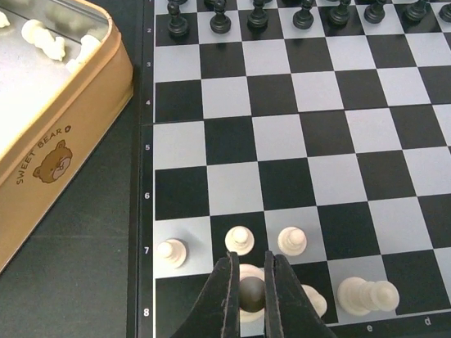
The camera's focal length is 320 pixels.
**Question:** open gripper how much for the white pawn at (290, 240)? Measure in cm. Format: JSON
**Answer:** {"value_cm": 1.6}

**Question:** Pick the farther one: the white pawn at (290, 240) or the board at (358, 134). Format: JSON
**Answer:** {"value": "board"}

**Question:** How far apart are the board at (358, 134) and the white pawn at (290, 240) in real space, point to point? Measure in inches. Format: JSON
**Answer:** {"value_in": 3.3}

